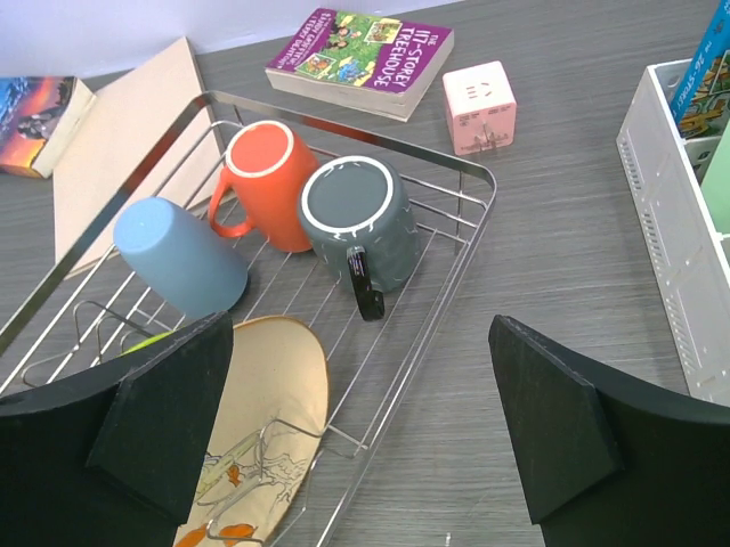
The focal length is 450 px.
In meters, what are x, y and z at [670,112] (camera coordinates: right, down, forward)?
(0.242, -0.128, 0.352)

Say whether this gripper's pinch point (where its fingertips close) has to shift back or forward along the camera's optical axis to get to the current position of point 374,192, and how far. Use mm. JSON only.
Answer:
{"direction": "forward", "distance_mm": 179}

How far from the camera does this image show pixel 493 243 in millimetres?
414

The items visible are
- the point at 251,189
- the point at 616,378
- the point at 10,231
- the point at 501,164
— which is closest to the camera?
the point at 616,378

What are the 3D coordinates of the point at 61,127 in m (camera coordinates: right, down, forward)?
(-0.413, -0.197, 0.597)

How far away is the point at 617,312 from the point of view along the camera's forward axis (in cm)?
36.3

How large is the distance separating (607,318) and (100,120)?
26.24 inches

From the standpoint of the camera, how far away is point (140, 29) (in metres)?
0.620

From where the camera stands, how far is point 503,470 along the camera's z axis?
0.332m

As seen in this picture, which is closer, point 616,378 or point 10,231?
point 616,378

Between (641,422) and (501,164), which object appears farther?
(501,164)

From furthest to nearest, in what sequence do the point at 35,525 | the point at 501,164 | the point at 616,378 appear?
the point at 501,164, the point at 616,378, the point at 35,525

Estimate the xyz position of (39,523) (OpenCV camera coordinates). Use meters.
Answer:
(-0.050, 0.038, 0.067)

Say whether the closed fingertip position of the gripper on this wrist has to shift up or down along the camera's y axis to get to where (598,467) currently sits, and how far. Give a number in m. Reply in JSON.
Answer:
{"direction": "down", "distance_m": 0.017}

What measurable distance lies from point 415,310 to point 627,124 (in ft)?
0.841

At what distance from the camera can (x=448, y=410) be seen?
1.176 ft

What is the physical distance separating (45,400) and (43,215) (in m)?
0.612

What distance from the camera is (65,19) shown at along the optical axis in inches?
24.03

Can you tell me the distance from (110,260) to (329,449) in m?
0.338

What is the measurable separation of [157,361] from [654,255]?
0.395 meters

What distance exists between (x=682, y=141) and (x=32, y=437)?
1.322 ft

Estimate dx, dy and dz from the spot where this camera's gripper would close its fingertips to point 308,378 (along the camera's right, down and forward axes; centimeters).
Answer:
(-3.8, 5.7, 16.6)

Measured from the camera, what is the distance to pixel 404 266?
1.221ft

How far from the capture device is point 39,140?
0.589m

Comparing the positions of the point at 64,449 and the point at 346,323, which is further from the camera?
the point at 346,323

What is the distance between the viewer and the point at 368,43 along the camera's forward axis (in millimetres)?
533

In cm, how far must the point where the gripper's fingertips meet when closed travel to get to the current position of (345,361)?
25.4
